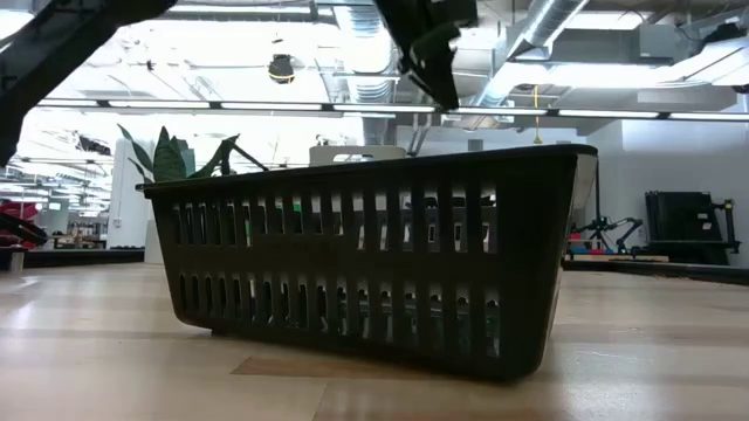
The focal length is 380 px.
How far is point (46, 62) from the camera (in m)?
0.385
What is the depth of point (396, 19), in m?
0.469
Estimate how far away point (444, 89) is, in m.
0.490
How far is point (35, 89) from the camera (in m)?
0.397
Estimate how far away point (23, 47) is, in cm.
38.0
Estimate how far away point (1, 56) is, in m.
0.376
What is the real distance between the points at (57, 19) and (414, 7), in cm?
38.1
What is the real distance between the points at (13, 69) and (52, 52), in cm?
3.8
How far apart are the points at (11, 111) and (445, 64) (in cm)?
47.4
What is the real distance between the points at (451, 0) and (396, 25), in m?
0.071
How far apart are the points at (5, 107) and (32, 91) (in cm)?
2.8
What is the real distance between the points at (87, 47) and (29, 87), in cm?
6.9
